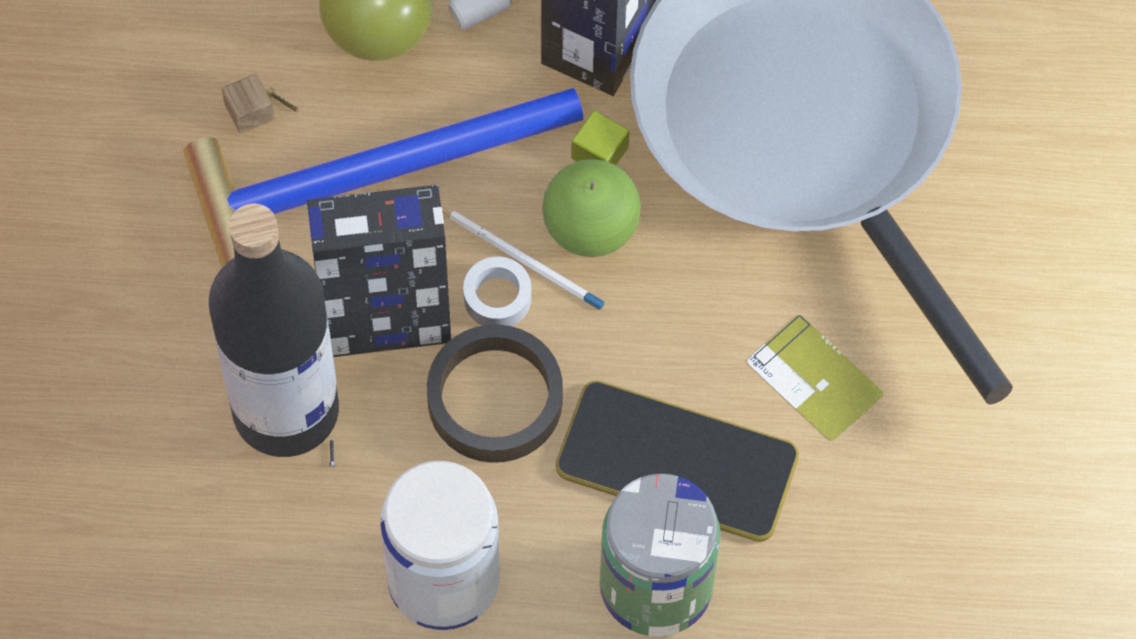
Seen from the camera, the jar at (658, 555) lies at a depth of two hundred twenty-five centimetres.
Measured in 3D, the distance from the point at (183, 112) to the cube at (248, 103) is six centimetres.
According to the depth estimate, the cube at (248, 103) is two hundred forty-eight centimetres from the camera.
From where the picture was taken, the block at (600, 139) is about two hundred forty-seven centimetres away.
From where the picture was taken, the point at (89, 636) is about two hundred thirty-five centimetres away.
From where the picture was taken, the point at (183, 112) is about two hundred fifty-one centimetres away.
